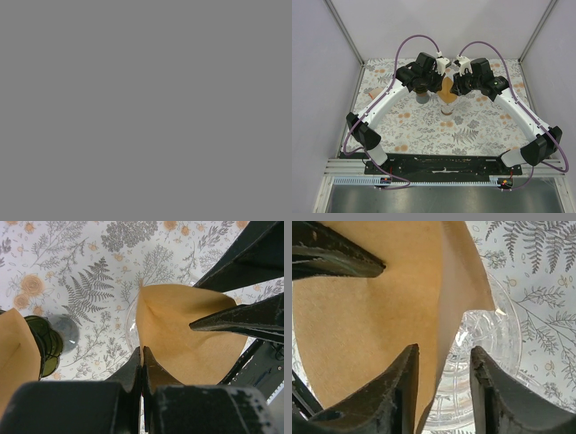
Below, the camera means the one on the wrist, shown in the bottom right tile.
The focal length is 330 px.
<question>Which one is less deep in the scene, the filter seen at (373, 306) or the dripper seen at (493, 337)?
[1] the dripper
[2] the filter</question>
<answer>2</answer>
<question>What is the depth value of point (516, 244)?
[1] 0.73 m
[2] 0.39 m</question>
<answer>2</answer>
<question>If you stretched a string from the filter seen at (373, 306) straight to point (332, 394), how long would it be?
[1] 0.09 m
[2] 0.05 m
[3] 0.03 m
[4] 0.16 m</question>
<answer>2</answer>
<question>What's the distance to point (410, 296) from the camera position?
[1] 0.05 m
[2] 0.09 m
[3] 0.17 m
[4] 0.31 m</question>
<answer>3</answer>
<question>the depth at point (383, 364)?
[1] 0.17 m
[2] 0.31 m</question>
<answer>1</answer>
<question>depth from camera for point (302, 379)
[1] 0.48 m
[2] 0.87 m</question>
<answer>1</answer>
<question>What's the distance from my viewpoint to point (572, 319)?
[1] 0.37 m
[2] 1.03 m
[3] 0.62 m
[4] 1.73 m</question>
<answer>1</answer>
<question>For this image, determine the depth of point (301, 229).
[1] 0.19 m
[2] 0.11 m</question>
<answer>2</answer>
